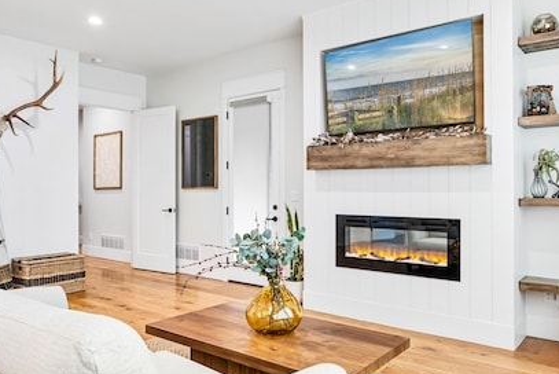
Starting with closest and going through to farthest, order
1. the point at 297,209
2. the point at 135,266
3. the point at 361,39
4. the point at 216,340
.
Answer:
the point at 216,340 < the point at 361,39 < the point at 297,209 < the point at 135,266

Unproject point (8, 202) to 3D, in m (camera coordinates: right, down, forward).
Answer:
(-2.86, 0.18, 5.11)

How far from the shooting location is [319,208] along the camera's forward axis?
423 cm

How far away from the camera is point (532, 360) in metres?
2.85

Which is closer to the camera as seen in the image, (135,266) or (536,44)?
(536,44)

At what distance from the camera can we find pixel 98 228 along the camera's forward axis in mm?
8002

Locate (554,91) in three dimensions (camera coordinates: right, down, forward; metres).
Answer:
(2.04, -0.71, 3.31)

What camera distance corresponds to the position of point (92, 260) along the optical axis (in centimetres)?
760

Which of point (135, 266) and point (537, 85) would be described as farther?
point (135, 266)

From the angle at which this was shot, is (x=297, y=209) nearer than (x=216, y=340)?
No

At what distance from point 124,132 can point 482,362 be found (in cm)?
648

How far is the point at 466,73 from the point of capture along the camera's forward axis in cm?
336

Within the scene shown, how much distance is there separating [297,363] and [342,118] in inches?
104

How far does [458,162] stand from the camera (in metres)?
3.26

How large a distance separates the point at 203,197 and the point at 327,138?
2.43m

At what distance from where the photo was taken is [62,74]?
5.27 metres

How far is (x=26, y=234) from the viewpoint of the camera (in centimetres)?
522

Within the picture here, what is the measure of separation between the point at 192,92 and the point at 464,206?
4032mm

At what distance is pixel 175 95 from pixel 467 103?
4.23 meters

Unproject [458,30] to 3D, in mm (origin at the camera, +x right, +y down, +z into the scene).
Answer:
(1335, -1157, 3390)

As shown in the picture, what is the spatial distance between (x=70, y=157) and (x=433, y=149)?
4232 mm

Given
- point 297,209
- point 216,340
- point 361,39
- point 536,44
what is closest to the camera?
point 216,340

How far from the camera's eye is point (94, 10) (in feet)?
14.5
